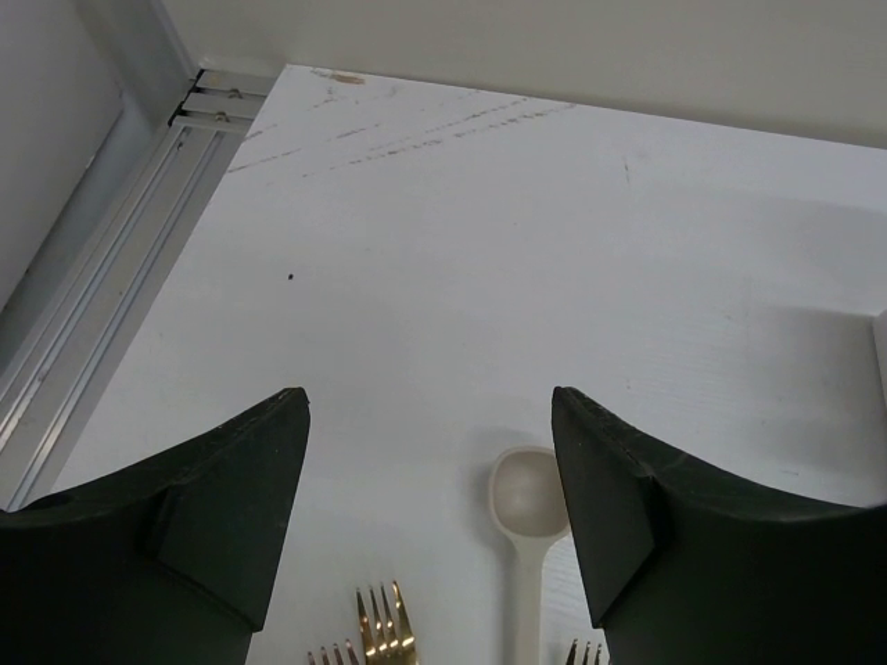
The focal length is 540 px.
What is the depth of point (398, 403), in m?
0.315
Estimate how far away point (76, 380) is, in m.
0.342
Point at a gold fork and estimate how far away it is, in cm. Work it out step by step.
Pixel: (390, 644)
Edge pixels: (360, 632), (409, 622)
Apparent size = sqrt((409 - 360)**2 + (632 - 622)**2) = 50 px
True size ~ 2.4 cm
Distance = focal length * true size / apparent size = 540 * 2.4 / 50 = 25.9 cm
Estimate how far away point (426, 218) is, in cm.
37.8
